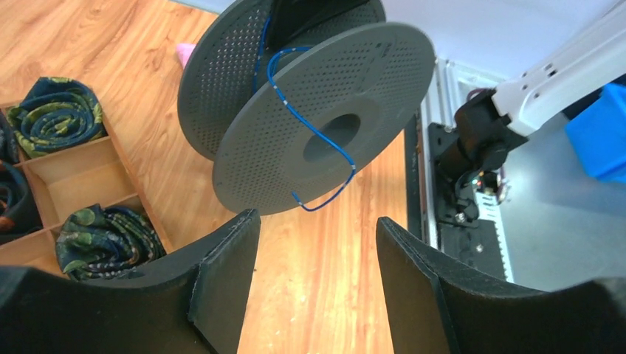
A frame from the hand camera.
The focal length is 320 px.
What's the distance to the point at column 21, row 26 from the camera position?
The depth of the point at column 21, row 26 is 0.475 m.
Let me check the distance from the point at column 54, row 46 to the point at column 579, row 213.
The vector from the point at column 54, row 46 to the point at column 579, row 213 has a length of 0.907 m.
Find how much deeper the point at column 494, row 230 is than the point at column 74, row 108 in this image.
The point at column 494, row 230 is farther from the camera than the point at column 74, row 108 by 0.111 m.
Is the point at column 376, row 29 at a shallower depth than the point at column 579, row 213?
yes
Quick one: depth of the point at column 62, row 21?
Seen from the camera, the point at column 62, row 21 lies at a depth of 0.498 m.
Along the viewing direction, how far away is the point at column 54, row 46?
The range from the camera to the point at column 54, row 46 is 0.471 m.
What distance separates the point at column 74, row 108 from the point at column 494, row 230?
Measured in 3D, the distance from the point at column 74, row 108 to the point at column 494, row 230 is 0.606 m.
